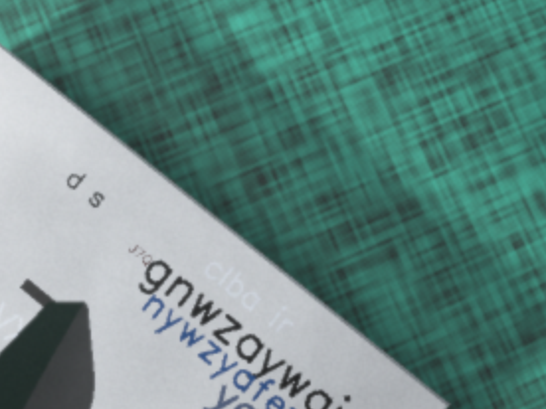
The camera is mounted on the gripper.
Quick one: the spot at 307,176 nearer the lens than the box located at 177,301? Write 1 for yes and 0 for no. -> 0
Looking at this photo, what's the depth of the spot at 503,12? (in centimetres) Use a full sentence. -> The distance between the lens and the spot at 503,12 is 24.9 cm.
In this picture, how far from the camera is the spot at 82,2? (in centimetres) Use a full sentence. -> Along the camera's viewing axis, the spot at 82,2 is 24.6 cm out.
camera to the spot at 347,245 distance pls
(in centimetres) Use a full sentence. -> The distance between the lens and the spot at 347,245 is 24.2 cm.
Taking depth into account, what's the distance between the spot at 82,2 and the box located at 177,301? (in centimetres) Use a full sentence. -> The actual distance between the spot at 82,2 and the box located at 177,301 is close to 11.2 cm.
